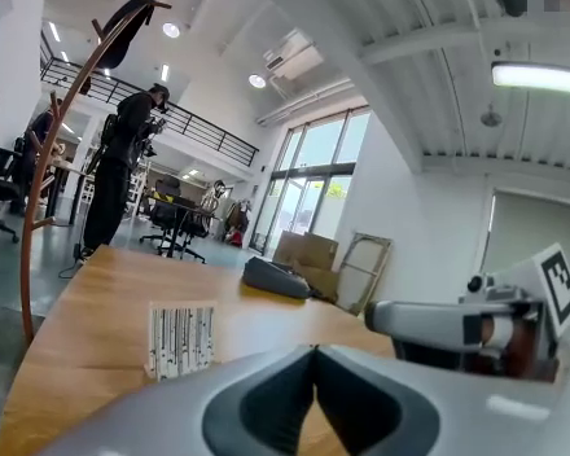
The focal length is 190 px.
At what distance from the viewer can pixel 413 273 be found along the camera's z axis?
2.247 meters

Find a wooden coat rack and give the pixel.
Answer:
[61,115]

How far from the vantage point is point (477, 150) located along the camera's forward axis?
1808 mm

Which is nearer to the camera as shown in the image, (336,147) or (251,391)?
(251,391)

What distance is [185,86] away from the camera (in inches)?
186.97

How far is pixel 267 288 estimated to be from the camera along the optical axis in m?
0.854

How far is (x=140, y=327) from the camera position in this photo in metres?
0.323

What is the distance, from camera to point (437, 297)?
193.0 centimetres

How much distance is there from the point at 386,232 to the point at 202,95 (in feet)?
19.685

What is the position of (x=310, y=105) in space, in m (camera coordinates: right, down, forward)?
(0.623, -3.385, 4.952)

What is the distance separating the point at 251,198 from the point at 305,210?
2.065m

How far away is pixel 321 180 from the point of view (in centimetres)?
445.2

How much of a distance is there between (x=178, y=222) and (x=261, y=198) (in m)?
4.079

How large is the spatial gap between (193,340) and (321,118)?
19.122 ft

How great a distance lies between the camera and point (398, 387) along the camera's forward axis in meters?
0.050

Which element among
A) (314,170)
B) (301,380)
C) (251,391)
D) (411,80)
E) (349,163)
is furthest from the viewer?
(314,170)

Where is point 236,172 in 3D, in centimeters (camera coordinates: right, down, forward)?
(-152.4, -172.6, 604.7)

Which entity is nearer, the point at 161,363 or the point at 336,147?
the point at 161,363
